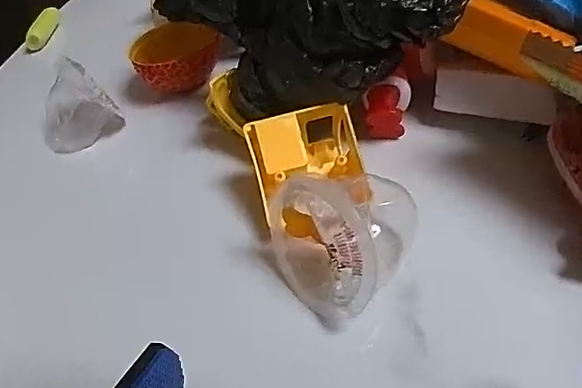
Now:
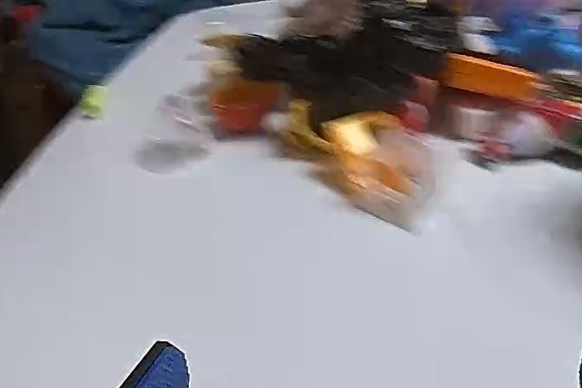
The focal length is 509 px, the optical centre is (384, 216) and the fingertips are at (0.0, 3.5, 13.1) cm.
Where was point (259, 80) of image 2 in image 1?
[192, 24]
